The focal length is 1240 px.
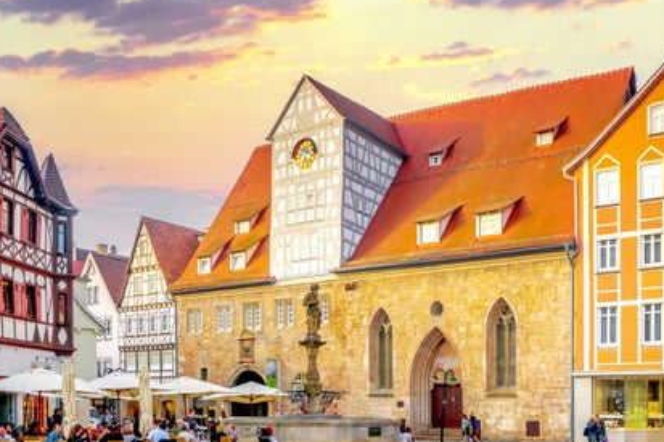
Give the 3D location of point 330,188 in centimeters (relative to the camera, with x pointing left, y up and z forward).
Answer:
(7, 151, 5799)

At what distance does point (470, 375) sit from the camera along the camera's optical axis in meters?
51.3

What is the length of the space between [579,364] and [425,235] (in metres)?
9.92

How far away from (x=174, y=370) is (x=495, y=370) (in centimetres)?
2670

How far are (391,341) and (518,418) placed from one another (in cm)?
798

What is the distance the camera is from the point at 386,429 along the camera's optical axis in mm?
37107

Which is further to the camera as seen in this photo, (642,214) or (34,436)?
(642,214)

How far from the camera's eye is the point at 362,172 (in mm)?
58499

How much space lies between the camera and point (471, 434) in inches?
1913

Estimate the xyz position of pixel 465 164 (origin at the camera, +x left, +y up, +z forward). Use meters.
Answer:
(-6.16, 2.59, 56.87)

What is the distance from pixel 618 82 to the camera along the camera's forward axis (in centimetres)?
5461

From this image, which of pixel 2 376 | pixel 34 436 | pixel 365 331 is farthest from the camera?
pixel 365 331

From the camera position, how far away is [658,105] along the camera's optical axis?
4658 centimetres

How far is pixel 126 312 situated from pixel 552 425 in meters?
36.2

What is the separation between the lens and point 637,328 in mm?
46270

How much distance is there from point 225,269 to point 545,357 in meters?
20.5

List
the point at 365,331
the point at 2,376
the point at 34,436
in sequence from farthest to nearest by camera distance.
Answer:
the point at 365,331 → the point at 2,376 → the point at 34,436

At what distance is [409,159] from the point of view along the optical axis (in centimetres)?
6091

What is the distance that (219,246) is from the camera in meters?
64.7

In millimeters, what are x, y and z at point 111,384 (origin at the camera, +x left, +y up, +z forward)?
(6697, -4989, 38440)

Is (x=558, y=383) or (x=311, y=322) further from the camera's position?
(x=558, y=383)

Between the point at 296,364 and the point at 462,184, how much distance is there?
459 inches

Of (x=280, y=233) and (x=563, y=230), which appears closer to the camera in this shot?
(x=563, y=230)
